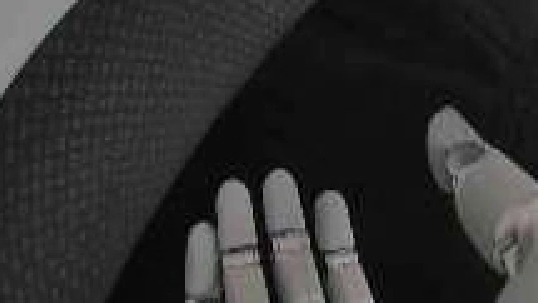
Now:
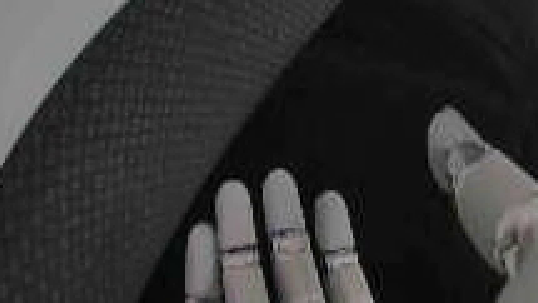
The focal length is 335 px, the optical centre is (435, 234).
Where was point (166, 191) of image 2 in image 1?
[145, 172]
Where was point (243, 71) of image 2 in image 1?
[228, 52]
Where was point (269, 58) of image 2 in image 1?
[254, 40]
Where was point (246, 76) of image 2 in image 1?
[230, 57]
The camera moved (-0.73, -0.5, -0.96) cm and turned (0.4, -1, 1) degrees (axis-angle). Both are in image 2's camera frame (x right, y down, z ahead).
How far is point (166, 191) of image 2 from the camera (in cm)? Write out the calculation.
In image 1: (145, 172)
Lens distortion: too large to triangulate
Depth ~ 19.4 cm
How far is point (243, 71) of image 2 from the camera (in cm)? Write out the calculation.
In image 1: (228, 52)
Lens distortion: too large to triangulate
Depth ~ 23.6 cm
